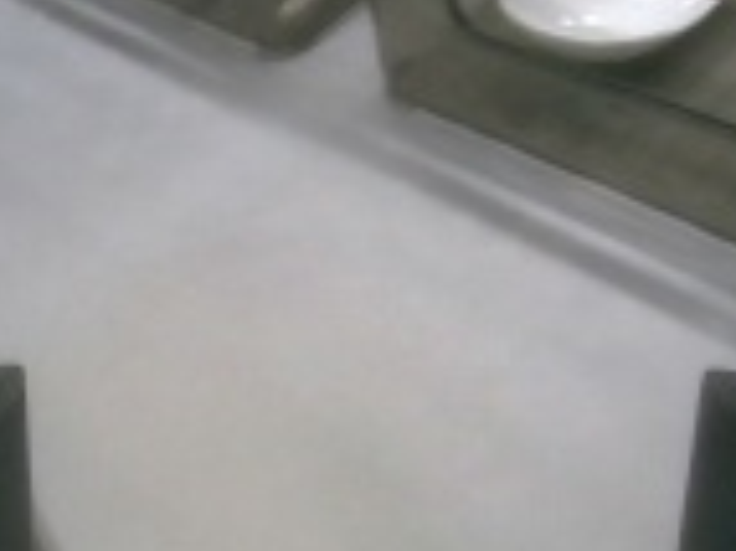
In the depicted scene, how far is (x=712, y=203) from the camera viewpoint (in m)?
0.248

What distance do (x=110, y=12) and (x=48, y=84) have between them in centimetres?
3.8

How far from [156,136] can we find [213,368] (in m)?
0.091

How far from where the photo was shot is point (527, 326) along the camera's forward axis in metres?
0.246

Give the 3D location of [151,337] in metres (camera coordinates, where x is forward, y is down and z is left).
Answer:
(0.262, 0.015, 0.051)

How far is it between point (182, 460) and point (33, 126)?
14.0 cm

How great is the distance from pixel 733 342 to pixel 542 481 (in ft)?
0.165

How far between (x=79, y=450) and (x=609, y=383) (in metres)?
0.114

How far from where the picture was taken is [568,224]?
26.7 cm

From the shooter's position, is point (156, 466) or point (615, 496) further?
point (156, 466)

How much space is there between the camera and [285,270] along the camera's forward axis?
0.887 ft

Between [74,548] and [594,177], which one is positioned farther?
[594,177]

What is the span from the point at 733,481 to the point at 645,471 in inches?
5.02

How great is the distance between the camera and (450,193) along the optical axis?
11.01 inches

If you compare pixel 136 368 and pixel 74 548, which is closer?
pixel 74 548

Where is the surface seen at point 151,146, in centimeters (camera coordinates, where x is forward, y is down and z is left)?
(31.2, -3.6, 6.1)

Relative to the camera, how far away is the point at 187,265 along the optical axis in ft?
0.908

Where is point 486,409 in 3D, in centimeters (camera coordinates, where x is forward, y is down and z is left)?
(23.3, 2.8, -2.4)

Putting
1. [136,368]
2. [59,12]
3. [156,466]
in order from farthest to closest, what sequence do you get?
[59,12] > [136,368] > [156,466]

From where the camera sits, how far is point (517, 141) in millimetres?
282

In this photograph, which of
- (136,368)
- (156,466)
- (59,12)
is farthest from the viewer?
(59,12)

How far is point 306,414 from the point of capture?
0.239 metres

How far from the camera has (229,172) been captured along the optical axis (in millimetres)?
299
